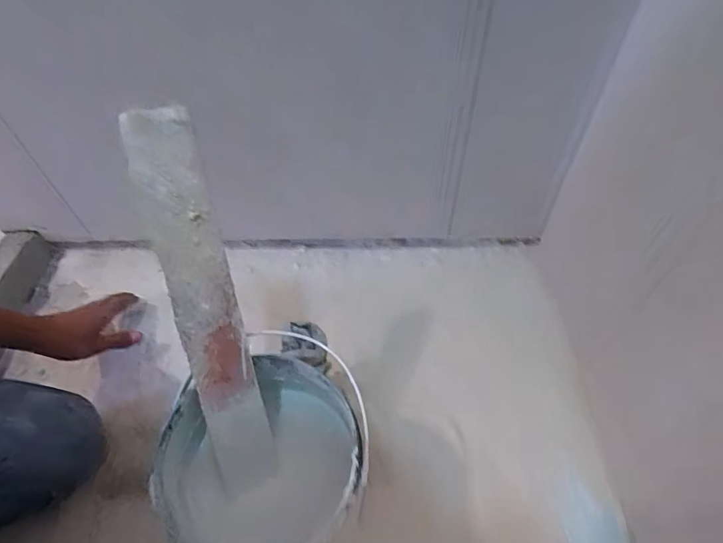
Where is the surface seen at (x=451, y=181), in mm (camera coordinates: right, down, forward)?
(129, -129, 622)

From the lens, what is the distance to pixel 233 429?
1.299ft

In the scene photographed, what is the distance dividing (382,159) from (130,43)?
0.307 m

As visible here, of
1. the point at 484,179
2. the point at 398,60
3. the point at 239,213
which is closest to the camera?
the point at 398,60

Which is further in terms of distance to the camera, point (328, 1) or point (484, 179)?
point (484, 179)

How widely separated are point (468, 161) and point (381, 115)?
0.168m

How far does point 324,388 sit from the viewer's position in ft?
1.367

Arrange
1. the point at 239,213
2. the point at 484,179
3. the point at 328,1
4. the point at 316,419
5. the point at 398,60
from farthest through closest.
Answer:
the point at 239,213 > the point at 484,179 > the point at 316,419 > the point at 398,60 > the point at 328,1

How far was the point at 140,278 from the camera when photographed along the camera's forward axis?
0.736 metres

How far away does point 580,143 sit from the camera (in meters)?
0.552

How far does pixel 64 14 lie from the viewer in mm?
444

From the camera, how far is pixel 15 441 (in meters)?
0.433

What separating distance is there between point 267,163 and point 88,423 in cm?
38.4

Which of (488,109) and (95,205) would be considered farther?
(95,205)

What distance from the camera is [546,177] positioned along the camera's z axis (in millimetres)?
618

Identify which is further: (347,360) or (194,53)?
(347,360)

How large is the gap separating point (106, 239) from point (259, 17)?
54.1 cm

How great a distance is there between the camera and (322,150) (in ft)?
1.824

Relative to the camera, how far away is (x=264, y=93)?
46.5cm

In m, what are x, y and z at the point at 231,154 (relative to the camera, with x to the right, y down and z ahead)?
(-0.181, -0.163, 0.603)

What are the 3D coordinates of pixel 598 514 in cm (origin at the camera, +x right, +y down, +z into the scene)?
(26.0, 26.7, 47.7)

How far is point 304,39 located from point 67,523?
561mm

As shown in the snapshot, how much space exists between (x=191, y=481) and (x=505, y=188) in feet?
1.776
